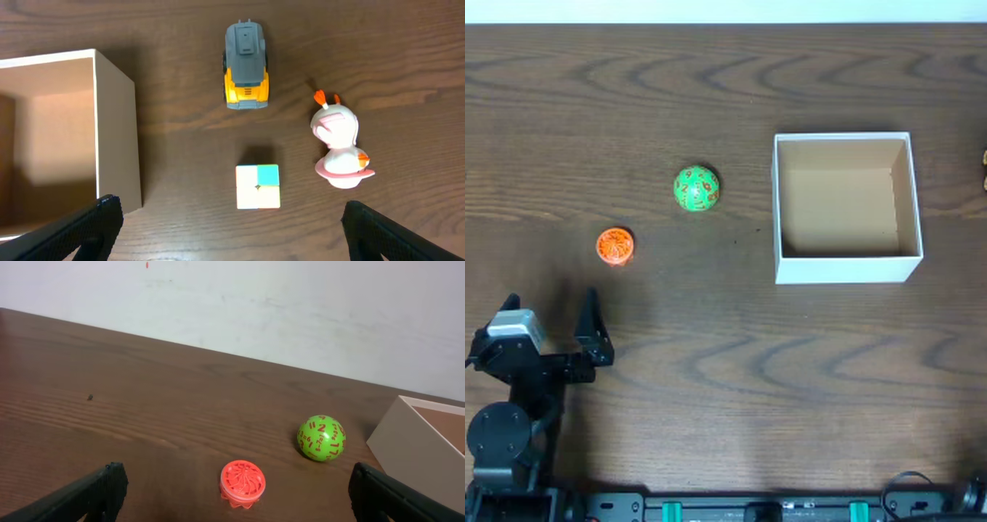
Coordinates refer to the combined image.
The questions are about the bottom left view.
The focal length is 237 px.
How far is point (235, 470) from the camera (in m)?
0.272
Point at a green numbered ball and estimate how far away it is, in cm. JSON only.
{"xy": [320, 438], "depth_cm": 31.6}
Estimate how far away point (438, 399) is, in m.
0.651
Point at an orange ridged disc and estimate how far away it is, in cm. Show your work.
Pixel: (243, 483)
Edge pixels: (243, 460), (243, 507)
Apparent size = 507 - 460 = 47 px
Real size: about 5.3 cm
Depth = focal length * real size / apparent size = 237 * 5.3 / 47 = 26.7 cm
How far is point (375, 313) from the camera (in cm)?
53.9
